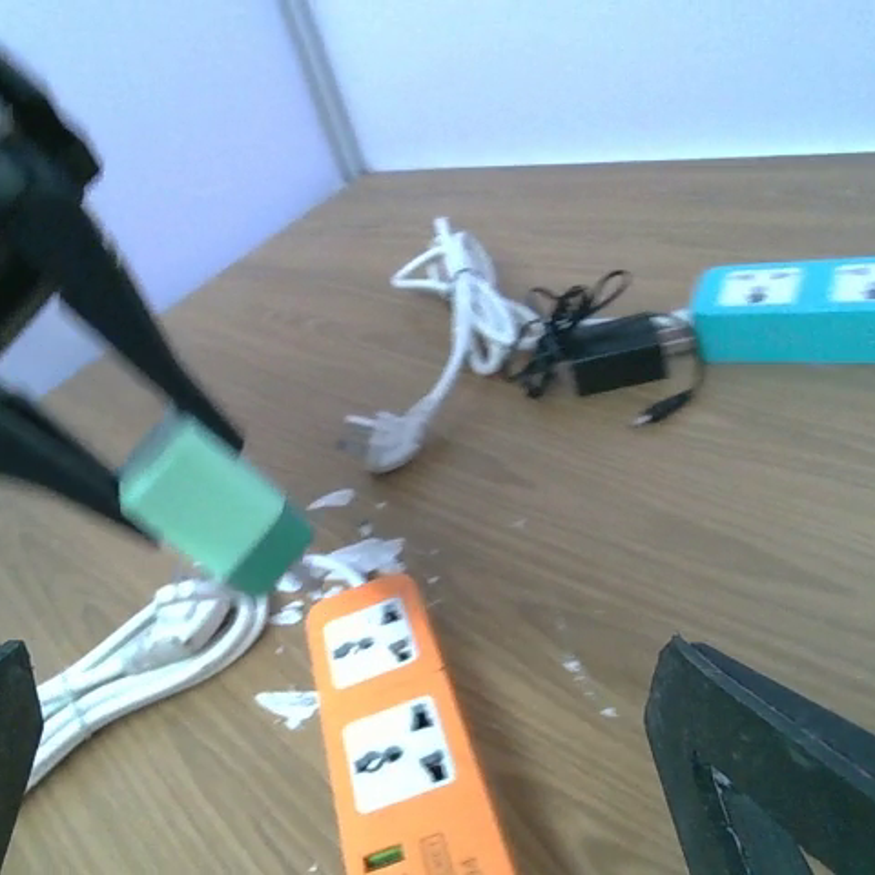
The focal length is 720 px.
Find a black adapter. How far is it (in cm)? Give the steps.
Position in the image: (617, 354)
Opposite edges: (564, 363), (660, 344)
Span in pixels = sqrt((660 - 564)**2 + (363 - 344)**2) = 98 px
True span ~ 5.0 cm
Depth = focal length * true span / span in pixels = 720 * 5.0 / 98 = 36.7 cm
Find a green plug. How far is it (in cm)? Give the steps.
Position in the image: (190, 491)
Opposite edges: (181, 551), (249, 463)
Span in pixels = sqrt((249 - 181)**2 + (551 - 463)**2) = 111 px
True span ~ 2.7 cm
Depth = focal length * true span / span in pixels = 720 * 2.7 / 111 = 17.5 cm
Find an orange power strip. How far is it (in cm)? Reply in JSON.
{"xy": [414, 806], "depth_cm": 22.5}
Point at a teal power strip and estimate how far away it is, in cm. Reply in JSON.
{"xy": [839, 310], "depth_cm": 33.3}
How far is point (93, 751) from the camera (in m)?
0.33
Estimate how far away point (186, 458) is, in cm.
17.0
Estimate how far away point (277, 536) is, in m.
0.18
